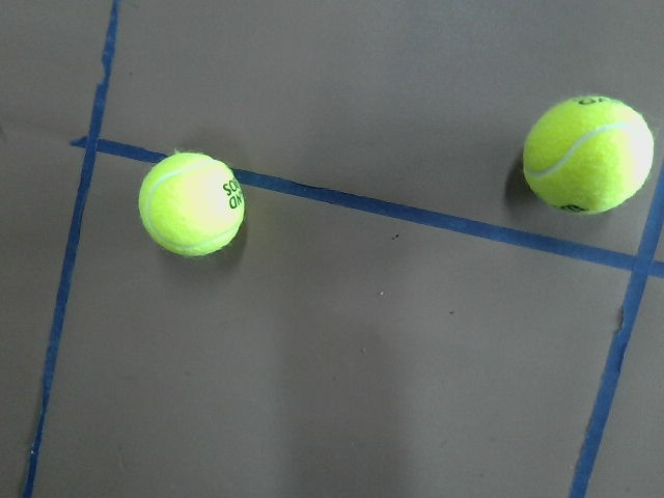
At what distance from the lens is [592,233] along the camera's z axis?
0.316 m

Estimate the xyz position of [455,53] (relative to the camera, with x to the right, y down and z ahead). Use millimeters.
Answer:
(83, -132, 325)

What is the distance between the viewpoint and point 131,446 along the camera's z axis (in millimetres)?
378

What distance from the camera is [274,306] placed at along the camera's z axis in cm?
35.4

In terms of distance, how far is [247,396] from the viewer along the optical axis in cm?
36.0

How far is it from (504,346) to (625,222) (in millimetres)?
112

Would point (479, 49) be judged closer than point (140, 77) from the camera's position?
Yes

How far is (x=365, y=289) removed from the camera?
0.342 m

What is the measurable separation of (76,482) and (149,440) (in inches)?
3.05

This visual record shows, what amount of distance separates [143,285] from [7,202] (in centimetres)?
13.5

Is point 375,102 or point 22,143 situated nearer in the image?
point 375,102

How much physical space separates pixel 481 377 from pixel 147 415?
0.254 m

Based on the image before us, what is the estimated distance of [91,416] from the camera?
38.3 cm

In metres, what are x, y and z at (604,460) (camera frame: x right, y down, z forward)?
(0.182, 0.143, 0.321)

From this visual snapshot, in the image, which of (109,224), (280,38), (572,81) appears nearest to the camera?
(572,81)

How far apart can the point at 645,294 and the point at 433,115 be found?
183 millimetres

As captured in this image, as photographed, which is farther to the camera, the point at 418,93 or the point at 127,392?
the point at 127,392

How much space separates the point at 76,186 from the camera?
376 mm

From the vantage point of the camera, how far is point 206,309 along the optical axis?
1.189 ft

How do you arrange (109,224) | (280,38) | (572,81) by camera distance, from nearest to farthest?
(572,81) < (280,38) < (109,224)

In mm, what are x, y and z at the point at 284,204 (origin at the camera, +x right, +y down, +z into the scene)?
(-35, -31, 349)

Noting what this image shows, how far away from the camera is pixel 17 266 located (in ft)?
1.273
